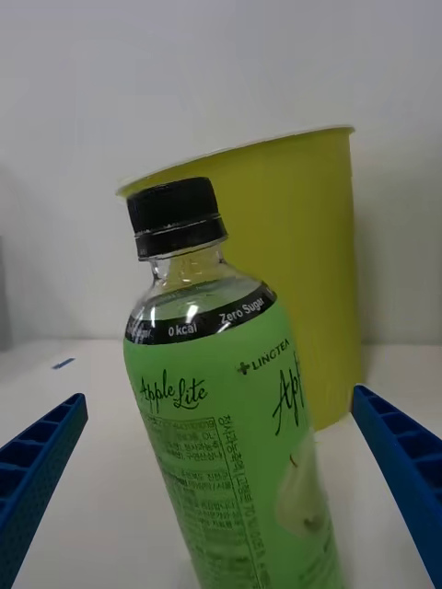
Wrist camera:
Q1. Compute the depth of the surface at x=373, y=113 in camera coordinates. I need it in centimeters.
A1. Close to 33.8cm.

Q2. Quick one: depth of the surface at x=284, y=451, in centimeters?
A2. Depth: 12.0cm.

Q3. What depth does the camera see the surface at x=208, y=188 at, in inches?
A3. About 4.7in from the camera.

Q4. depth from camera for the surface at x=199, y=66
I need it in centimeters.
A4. Roughly 40.8cm.

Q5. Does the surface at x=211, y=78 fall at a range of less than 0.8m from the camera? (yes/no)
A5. yes

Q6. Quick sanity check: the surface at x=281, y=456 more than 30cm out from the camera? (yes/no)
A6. no

